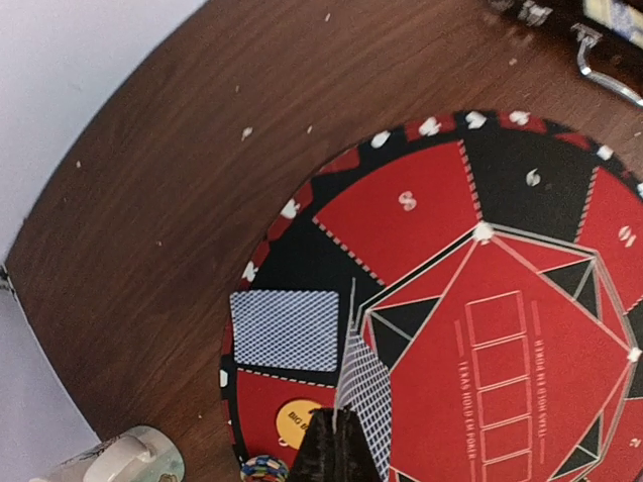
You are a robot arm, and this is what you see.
Q1. In the actual world, the spot at (x=454, y=242) is how far from the dealt card at pixel (x=284, y=329), in centimeters? No need to be exact. Say it as you would aloud. Not visible? Then just say can't see it.
A1. fifteen centimetres

